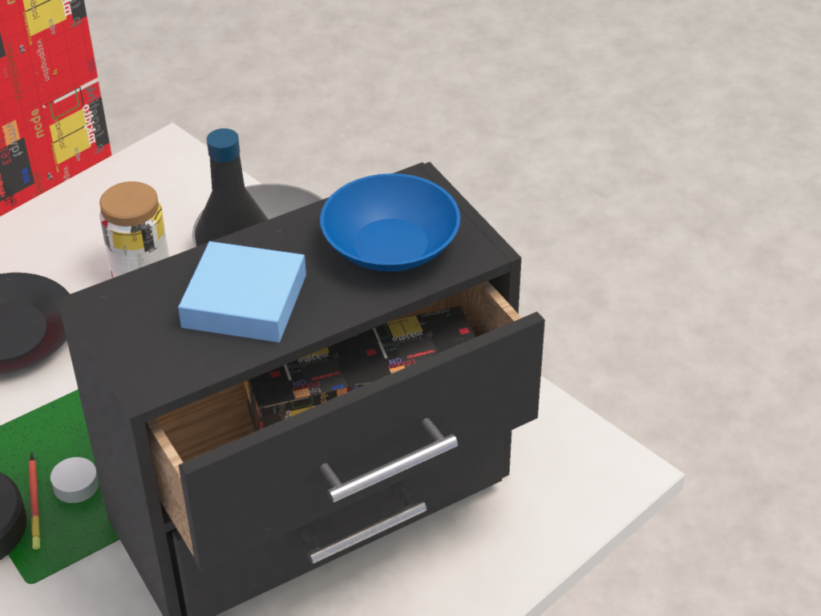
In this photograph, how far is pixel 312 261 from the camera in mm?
1342

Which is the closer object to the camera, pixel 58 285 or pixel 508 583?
pixel 508 583

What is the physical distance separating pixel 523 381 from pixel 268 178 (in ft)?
6.223

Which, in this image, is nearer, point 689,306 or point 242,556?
point 242,556

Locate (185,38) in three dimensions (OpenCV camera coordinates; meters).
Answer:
(-0.513, -0.613, 3.539)

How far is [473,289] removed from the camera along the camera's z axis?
1391 millimetres

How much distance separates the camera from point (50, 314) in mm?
1709

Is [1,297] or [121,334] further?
[1,297]

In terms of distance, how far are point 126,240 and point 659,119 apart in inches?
73.30

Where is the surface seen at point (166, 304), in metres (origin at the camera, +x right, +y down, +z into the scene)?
(-0.205, -0.003, 1.305)

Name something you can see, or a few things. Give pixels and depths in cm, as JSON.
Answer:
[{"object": "cap", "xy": [74, 480], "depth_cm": 152.2}, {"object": "jar", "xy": [132, 227], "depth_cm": 167.0}]

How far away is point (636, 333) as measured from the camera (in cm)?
284.2

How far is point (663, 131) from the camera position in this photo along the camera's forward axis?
327.7cm

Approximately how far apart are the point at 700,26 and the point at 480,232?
7.684 ft

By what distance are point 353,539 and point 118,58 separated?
2310 millimetres

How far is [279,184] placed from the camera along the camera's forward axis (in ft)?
5.947

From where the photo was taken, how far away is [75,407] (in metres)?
1.615

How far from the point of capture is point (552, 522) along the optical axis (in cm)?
150.4
